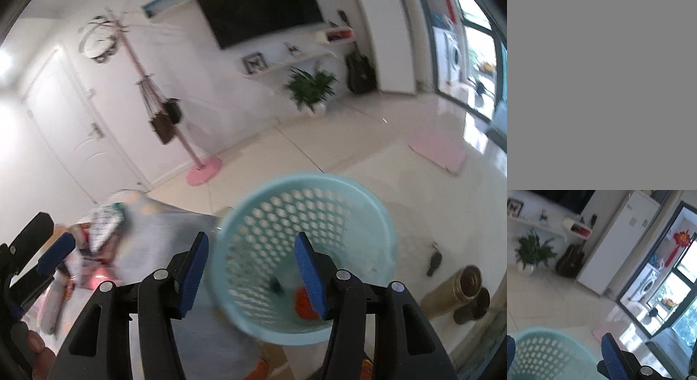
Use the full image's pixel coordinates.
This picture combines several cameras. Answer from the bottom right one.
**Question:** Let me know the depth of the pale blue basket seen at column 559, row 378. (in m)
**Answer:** 0.460 m

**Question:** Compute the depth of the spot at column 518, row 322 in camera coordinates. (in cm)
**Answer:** 119.8 cm

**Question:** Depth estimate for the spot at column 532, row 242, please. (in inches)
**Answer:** 64.5 in

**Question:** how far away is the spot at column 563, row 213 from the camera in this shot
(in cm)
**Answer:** 194.4 cm

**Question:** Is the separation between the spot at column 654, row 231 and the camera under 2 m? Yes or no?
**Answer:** no

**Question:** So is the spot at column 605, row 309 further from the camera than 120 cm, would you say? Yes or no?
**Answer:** yes

